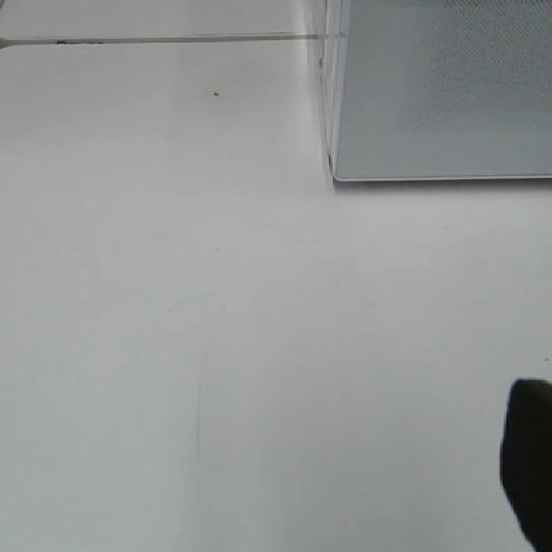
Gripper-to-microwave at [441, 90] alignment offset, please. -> 5.5in right and 1.6in up to line up with the microwave.
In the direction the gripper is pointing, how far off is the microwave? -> It's 14.8in.
